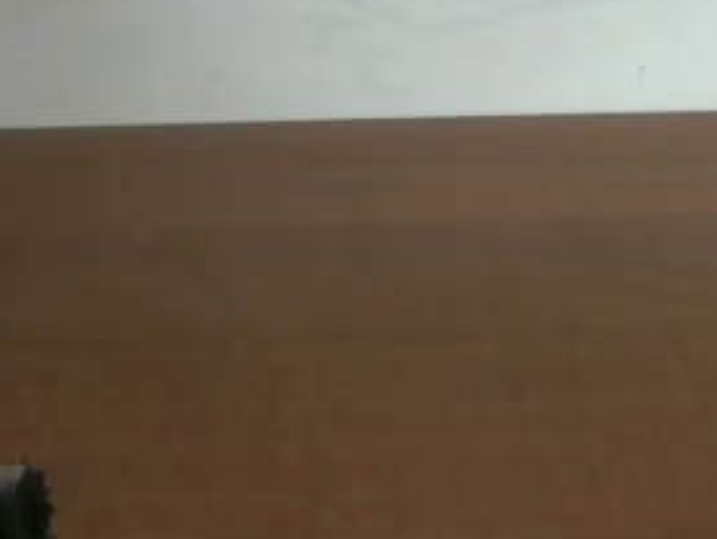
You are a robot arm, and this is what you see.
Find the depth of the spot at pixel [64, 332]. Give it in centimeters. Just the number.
43.4
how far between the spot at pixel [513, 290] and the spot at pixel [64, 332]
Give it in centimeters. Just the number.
22.1
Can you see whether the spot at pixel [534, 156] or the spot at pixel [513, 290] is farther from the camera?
spot at pixel [534, 156]
